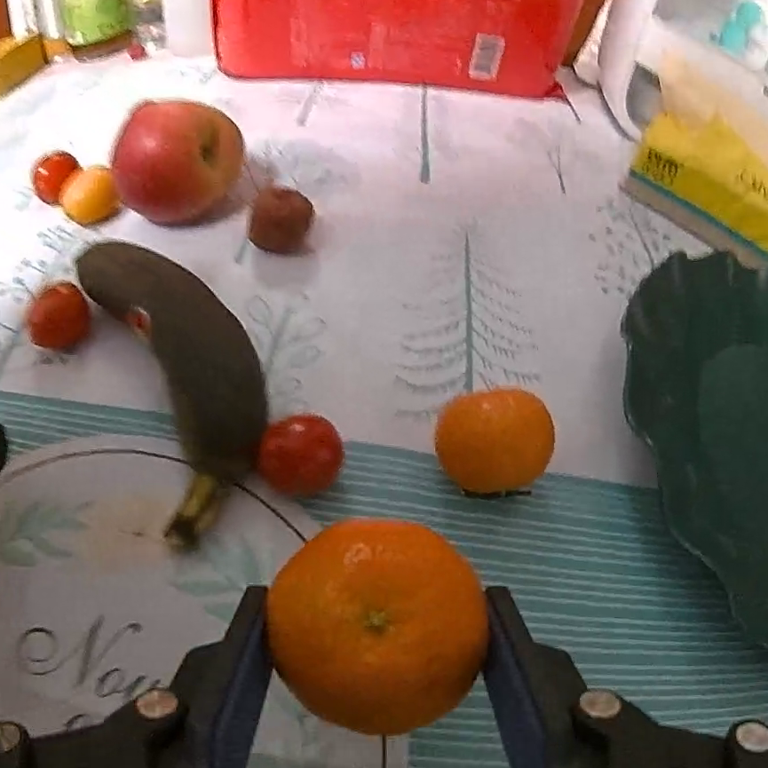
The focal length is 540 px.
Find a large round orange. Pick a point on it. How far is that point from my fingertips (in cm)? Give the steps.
Where the fingertips would meet: pixel (379, 607), depth ≈ 12.9 cm
Large round orange: pixel (376, 618), depth ≈ 9.4 cm
Ahead = object depth - fingertip depth = 9.4 - 12.9 = -3.5 cm
Right of the fingertips ≈ -0.1 cm
Down from the fingertips ≈ -0.8 cm
Total distance = √(ahead² + right² + down²) = √((-3.5)² + (-0.1)² + (-0.8)²) = 3.6 cm
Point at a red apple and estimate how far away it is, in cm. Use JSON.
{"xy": [178, 154], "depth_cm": 21.3}
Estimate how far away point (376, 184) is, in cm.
28.4
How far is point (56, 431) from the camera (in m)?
0.190
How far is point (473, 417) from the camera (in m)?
0.168
